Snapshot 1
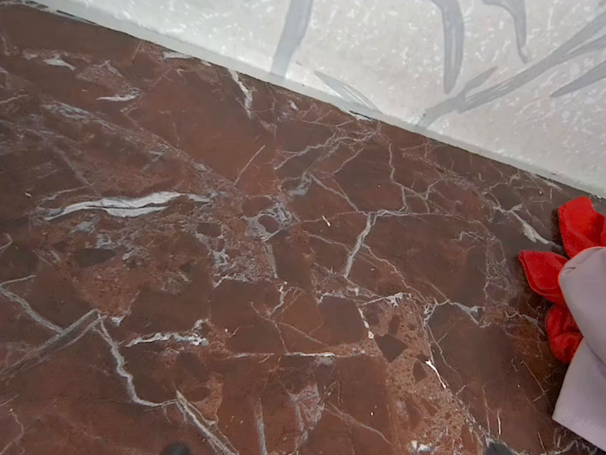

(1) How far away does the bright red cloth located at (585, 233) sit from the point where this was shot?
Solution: ~54.0 cm
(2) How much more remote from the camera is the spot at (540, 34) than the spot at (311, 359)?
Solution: ~10.9 cm
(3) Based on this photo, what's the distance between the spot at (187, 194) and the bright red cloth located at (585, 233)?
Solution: ~49.8 cm
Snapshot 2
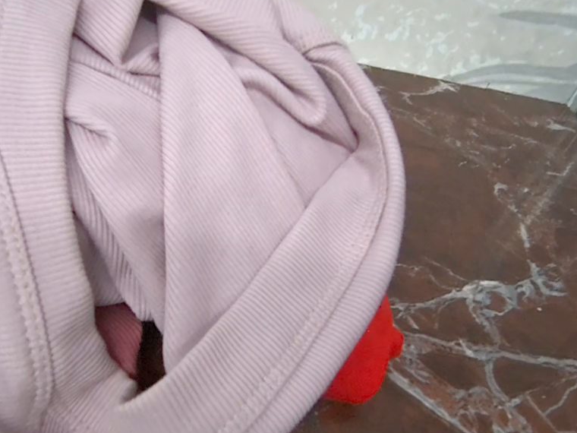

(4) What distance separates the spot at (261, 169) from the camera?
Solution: ~14.7 cm
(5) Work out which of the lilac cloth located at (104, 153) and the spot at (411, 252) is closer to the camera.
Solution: the lilac cloth located at (104, 153)
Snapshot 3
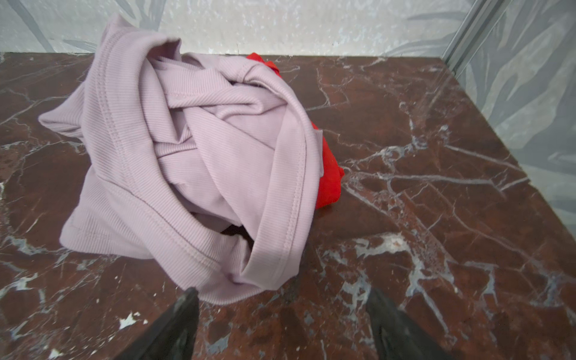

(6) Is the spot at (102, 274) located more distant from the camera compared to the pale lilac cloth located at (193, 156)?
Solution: yes
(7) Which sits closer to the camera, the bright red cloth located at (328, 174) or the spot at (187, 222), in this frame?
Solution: the spot at (187, 222)
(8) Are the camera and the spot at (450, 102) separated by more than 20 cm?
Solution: yes
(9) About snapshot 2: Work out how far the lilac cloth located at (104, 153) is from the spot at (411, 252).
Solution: ~19.2 cm
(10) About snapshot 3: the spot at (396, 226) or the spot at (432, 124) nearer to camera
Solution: the spot at (396, 226)
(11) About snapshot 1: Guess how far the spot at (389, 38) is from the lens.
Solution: ~48.8 cm
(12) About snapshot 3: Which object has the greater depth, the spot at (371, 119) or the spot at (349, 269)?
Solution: the spot at (371, 119)
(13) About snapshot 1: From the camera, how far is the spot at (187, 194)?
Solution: ~39.7 cm
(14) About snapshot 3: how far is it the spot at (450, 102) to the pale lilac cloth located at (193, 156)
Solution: ~36.7 cm
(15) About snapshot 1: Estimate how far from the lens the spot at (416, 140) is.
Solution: ~53.5 cm
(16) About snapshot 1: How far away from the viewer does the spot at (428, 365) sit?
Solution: ~38.9 cm
